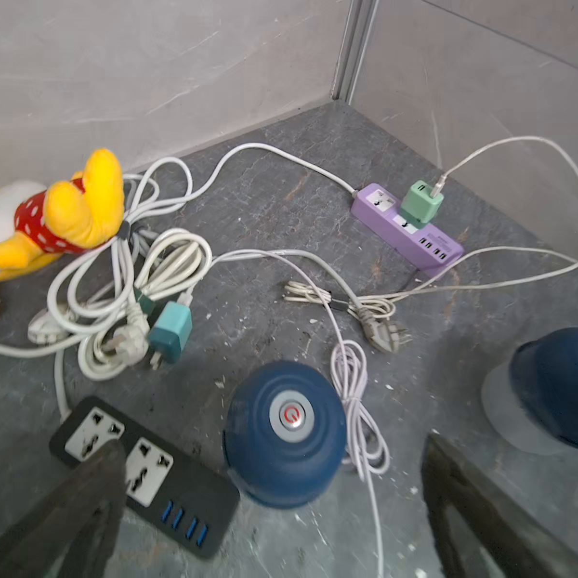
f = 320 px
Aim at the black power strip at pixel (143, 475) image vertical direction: Down
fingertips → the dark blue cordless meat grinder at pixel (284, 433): 11.5 cm
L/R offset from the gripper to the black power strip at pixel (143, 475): Left: 10.2 cm
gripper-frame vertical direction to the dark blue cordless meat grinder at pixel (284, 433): Down
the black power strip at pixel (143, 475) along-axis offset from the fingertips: 9.9 cm
